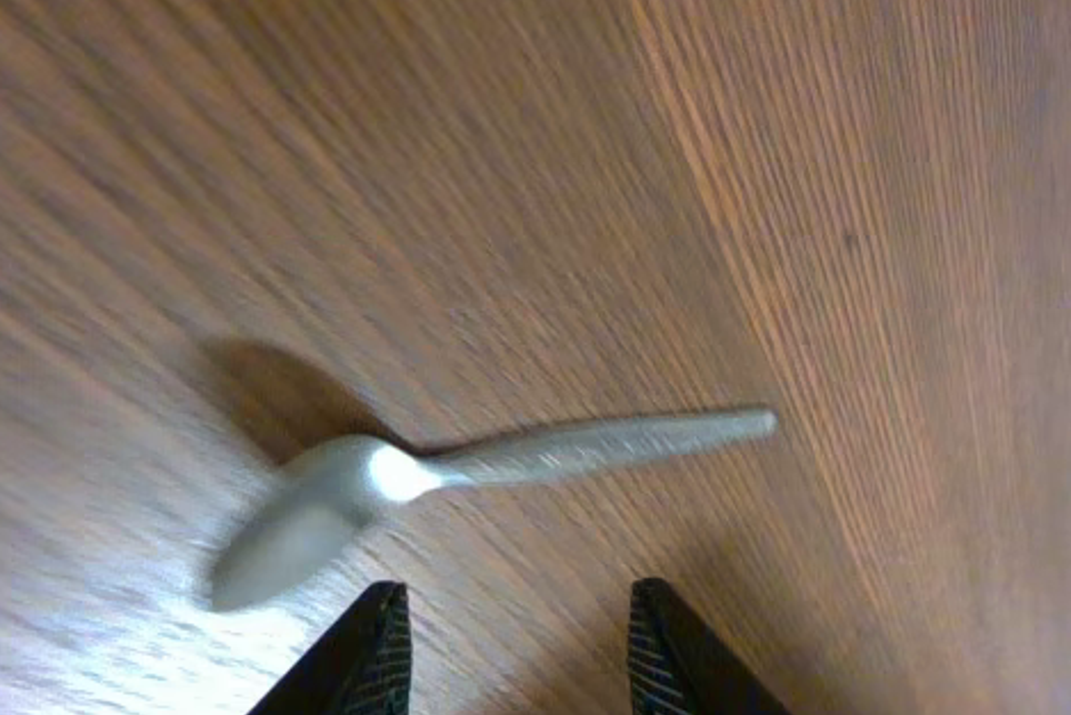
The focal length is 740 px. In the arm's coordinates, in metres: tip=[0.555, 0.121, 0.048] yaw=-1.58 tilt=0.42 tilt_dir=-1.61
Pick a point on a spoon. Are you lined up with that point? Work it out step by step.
Spoon: at (357, 478)
Where the gripper would land: (401, 410)
Offset right in the picture ≈ -0.010 m
Offset up in the picture ≈ -0.014 m
Picture right, in the arm's axes = (cos(yaw), sin(yaw)) = (cos(-1.58), sin(-1.58)) = (-0.009, -1.000)
Picture up, in the arm's axes = (-sin(yaw), cos(yaw)) = (1.000, -0.009)
Move = offset right * picture right + offset up * picture up = -0.010 * (-0.009, -1.000) + (-0.014) * (1.000, -0.009) = (-0.014, 0.010) m
Target = tip + move = (0.555, 0.121) + (-0.014, 0.010) = (0.541, 0.131) m
Distance to move = sqrt((-0.014)^2 + 0.010^2) = 0.017 m
Lined up (within 0.02 m)? 0.017 < 0.02, so yes
